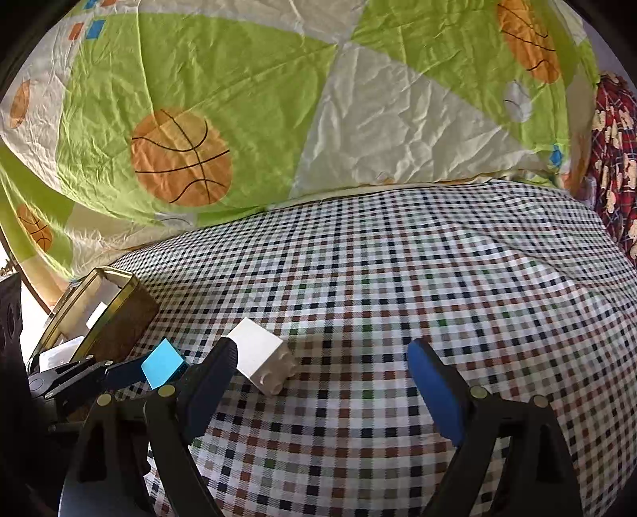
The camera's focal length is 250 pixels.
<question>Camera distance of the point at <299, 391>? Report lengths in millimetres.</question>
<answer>~141 mm.</answer>
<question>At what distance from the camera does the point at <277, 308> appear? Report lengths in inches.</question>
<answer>~7.9 in.</answer>
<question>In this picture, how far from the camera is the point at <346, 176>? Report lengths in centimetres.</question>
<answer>~29.6 cm.</answer>
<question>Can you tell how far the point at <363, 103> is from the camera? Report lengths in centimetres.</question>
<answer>~22.9 cm.</answer>
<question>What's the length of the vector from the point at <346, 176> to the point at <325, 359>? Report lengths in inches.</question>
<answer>~9.1 in.</answer>
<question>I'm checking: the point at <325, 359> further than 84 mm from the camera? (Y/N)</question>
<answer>Y.</answer>
